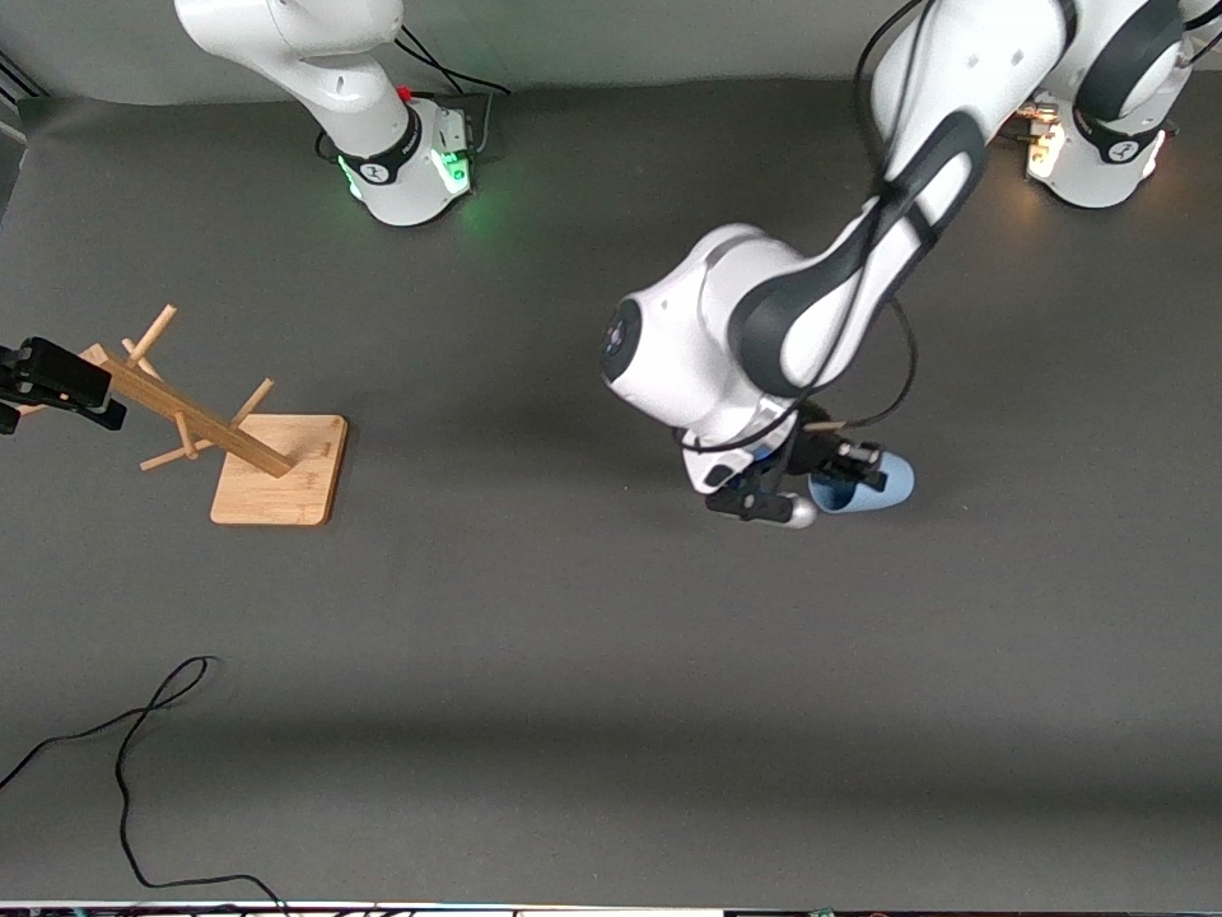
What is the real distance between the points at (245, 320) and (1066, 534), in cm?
119.0
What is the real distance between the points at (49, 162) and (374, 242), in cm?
59.8
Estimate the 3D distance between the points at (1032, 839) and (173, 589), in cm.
110.9
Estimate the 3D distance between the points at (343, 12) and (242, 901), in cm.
101.5
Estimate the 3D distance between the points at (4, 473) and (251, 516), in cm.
38.4
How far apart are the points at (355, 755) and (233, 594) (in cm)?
27.6
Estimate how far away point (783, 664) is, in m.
1.020
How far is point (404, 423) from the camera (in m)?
1.153
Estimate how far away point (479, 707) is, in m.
1.015
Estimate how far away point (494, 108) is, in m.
1.330
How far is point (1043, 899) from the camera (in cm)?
91.5
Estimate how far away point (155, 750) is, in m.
1.010
